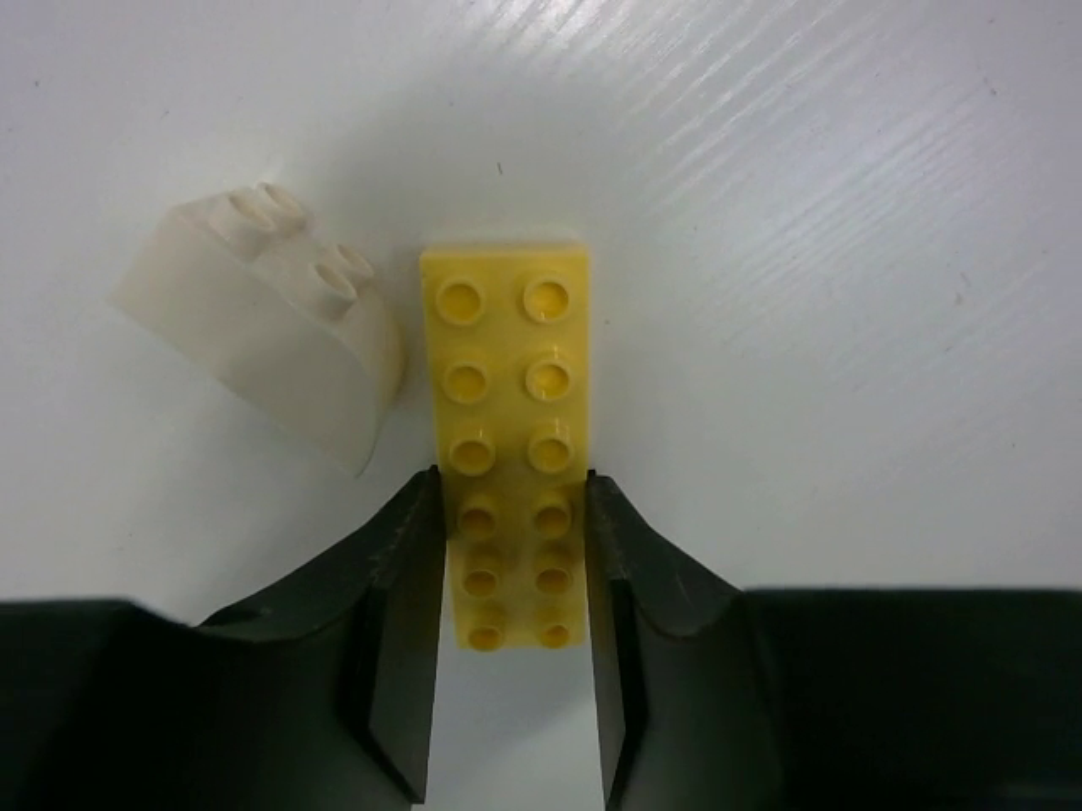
* **estimated width of the yellow brick:** 1.2 in
* **the yellow brick z-depth:** 4.9 in
